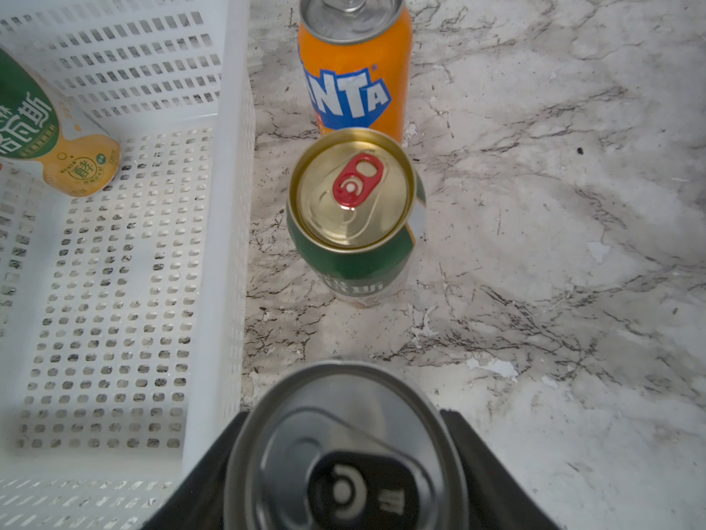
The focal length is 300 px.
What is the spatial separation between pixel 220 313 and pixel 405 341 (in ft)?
0.444

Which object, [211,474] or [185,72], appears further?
[185,72]

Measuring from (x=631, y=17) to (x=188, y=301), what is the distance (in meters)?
0.447

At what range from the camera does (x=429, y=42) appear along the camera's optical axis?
28.5 centimetres

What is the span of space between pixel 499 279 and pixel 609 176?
0.116 meters

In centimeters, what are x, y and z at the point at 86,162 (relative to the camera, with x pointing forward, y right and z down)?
(23.5, -22.1, -7.9)

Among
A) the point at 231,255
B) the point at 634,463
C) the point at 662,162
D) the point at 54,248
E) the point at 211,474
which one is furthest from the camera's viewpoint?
the point at 54,248

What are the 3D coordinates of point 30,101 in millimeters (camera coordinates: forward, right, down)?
(191, -220, -104)

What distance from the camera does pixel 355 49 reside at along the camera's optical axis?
5.74 inches

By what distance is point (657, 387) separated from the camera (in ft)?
0.643

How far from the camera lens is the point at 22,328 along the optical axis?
23.7 cm

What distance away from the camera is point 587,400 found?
0.647 ft

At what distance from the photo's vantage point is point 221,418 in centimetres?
11.2

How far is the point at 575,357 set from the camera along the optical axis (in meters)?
0.204

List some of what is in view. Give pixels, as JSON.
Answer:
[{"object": "slim silver can", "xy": [345, 464]}]

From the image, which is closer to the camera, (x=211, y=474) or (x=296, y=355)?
(x=211, y=474)

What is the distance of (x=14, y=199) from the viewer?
9.25 inches
